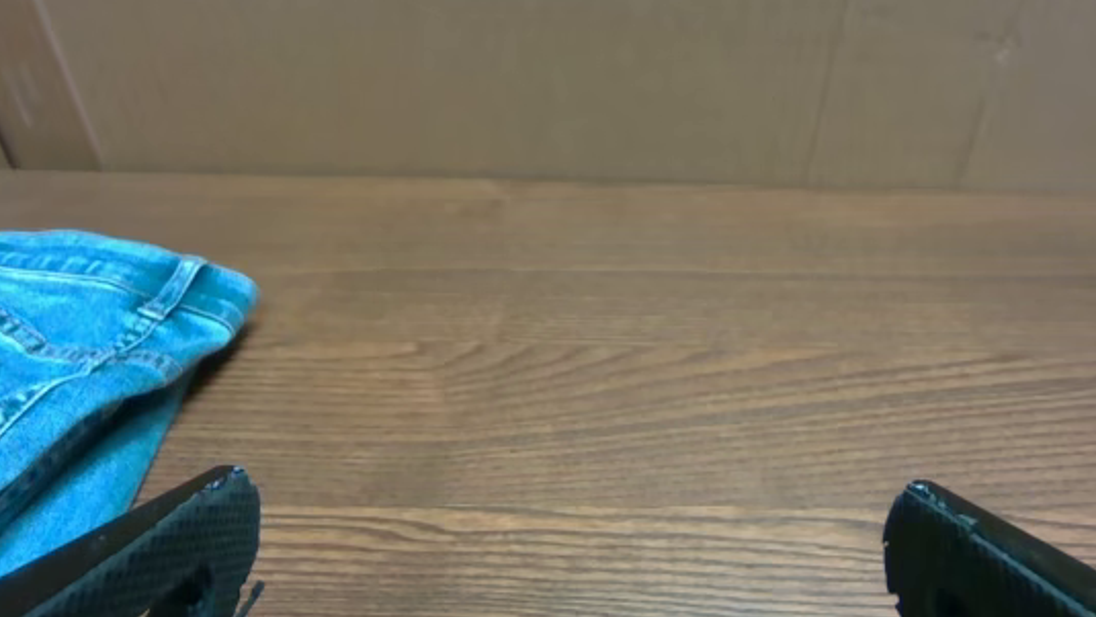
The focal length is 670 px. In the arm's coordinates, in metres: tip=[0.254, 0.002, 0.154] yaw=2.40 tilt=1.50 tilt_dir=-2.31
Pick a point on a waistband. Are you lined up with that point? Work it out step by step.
Waistband: at (128, 265)
Spot straight below the gripper: below the image
Gap right in the image: about -0.245 m
Gap up in the image: about 0.249 m
Image right, in the arm's axes = (cos(yaw), sin(yaw)) = (cos(2.40), sin(2.40)) = (-0.737, 0.675)
Image up, in the arm's axes = (-sin(yaw), cos(yaw)) = (-0.675, -0.737)
Move = gap right * image right + gap up * image up = -0.245 * (-0.737, 0.675) + 0.249 * (-0.675, -0.737) = (0.012, -0.349) m
Target = tip + move = (0.254, 0.002) + (0.012, -0.349) = (0.266, -0.347) m
Distance to move = sqrt(0.012^2 + (-0.349)^2) = 0.349 m
Lined up (within 0.02 m)? 0.349 >= 0.02, so no
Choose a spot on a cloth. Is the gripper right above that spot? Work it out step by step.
Cloth: at (72, 318)
Spot straight below the gripper: below the image
Gap right in the image: about -0.253 m
Gap up in the image: about 0.211 m
Image right, in the arm's axes = (cos(yaw), sin(yaw)) = (cos(2.40), sin(2.40)) = (-0.737, 0.675)
Image up, in the arm's axes = (-sin(yaw), cos(yaw)) = (-0.675, -0.737)
Move = gap right * image right + gap up * image up = -0.253 * (-0.737, 0.675) + 0.211 * (-0.675, -0.737) = (0.044, -0.326) m
Target = tip + move = (0.254, 0.002) + (0.044, -0.326) = (0.298, -0.324) m
Distance to move = sqrt(0.044^2 + (-0.326)^2) = 0.329 m
Lined up (within 0.02 m)? 0.329 >= 0.02, so no
